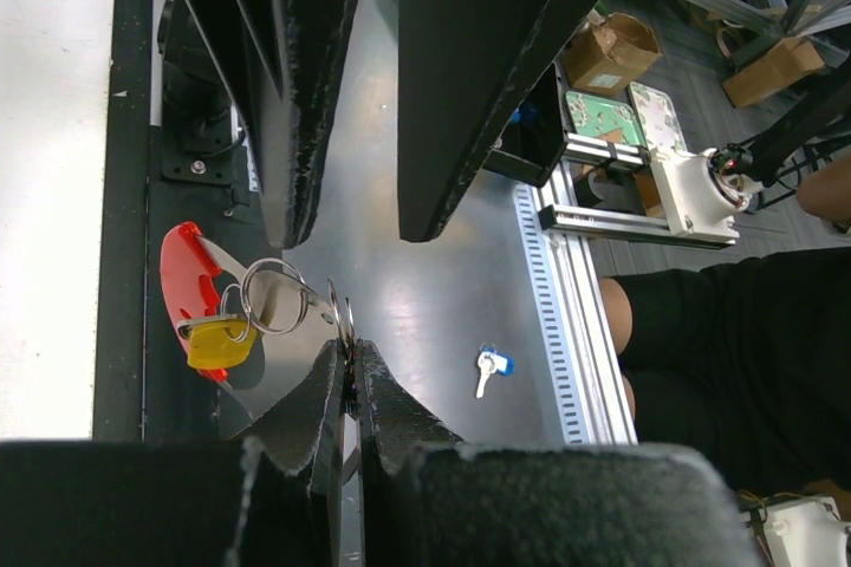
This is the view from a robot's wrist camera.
Putting the yellow tag located at (x=219, y=353) and the small silver key located at (x=487, y=363) in a lunchbox without changing their sideways order in the image, on which side does the yellow tag located at (x=219, y=353) end up: left or right?
=> Left.
For a person standing opposite the camera and facing it, which side of the small silver key located at (x=487, y=363) is the yellow tag located at (x=219, y=353) on from their point of view, right or left?
=> Right.
